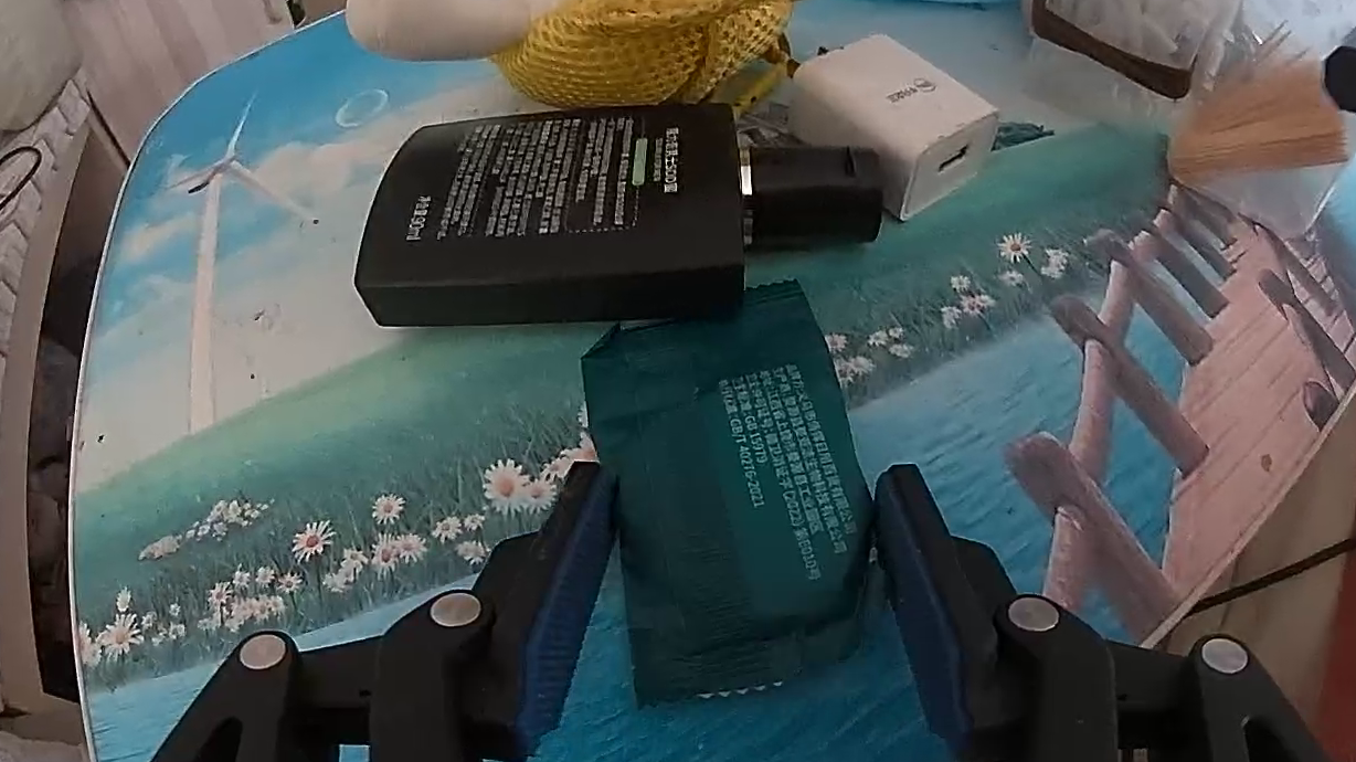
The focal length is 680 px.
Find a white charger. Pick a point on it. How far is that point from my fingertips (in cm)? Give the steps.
Where the fingertips would meet: at (739, 482), depth: about 13.1 cm
White charger: at (902, 118), depth: about 16.0 cm
Forward = object depth - fingertip depth = 16.0 - 13.1 = 2.9 cm
Right of the fingertips: about 4.0 cm
Down from the fingertips: about -8.1 cm
Distance = sqrt(forward^2 + right^2 + down^2) = sqrt(2.9^2 + 4.0^2 + (-8.1)^2) = 9.5 cm
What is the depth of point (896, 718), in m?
0.102
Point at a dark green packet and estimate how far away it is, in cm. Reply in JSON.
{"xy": [737, 472], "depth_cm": 12.4}
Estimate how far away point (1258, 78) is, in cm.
15.6
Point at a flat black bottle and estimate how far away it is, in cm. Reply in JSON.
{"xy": [560, 218], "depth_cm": 14.1}
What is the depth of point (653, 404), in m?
0.135
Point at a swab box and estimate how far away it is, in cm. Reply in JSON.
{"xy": [1123, 8], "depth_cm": 16.8}
